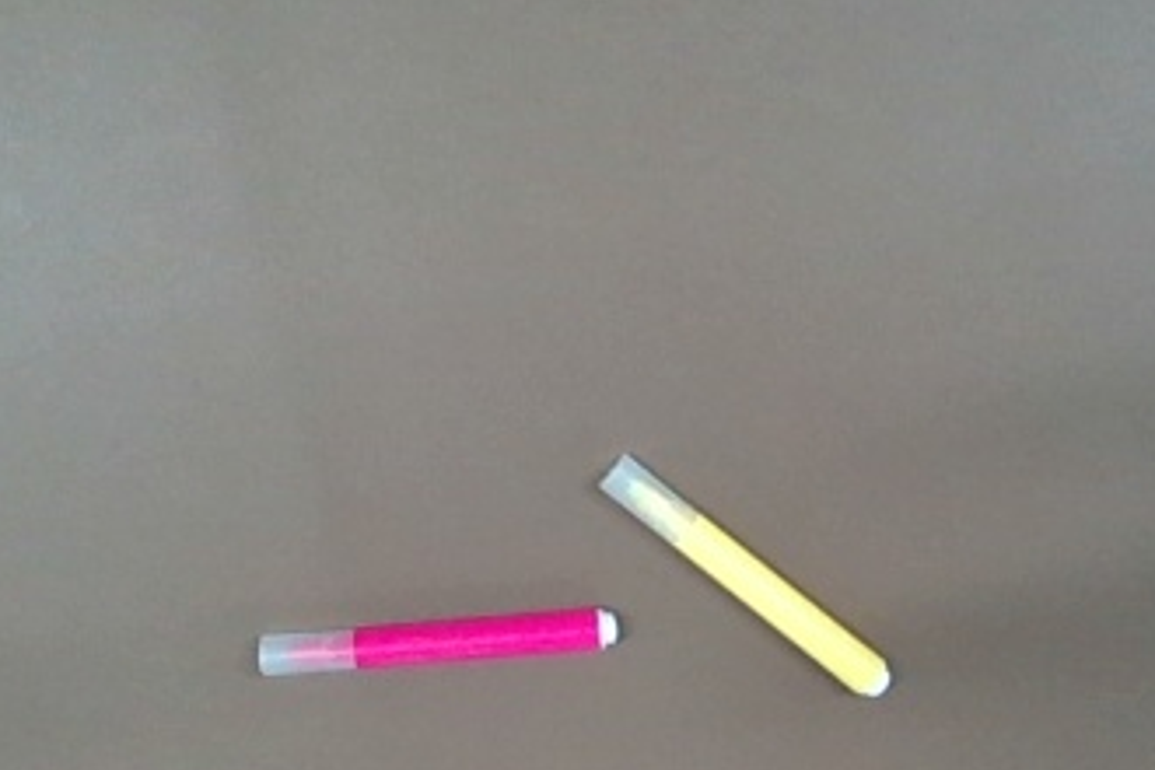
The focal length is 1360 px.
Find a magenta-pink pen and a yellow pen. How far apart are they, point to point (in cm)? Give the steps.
Magenta-pink pen: pixel (530, 631), depth ≈ 50.9 cm
Yellow pen: pixel (631, 484), depth ≈ 49.6 cm
Gap across the image ≈ 6.6 cm
Depth gap = 50.9 - 49.6 = 1.3 cm
Distance = √(gap across the image² + depth gap²) = √(6.6² + 1.3²) = 6.7 cm
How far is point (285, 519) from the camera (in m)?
0.501
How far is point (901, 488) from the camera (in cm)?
50.0
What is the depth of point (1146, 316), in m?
0.487
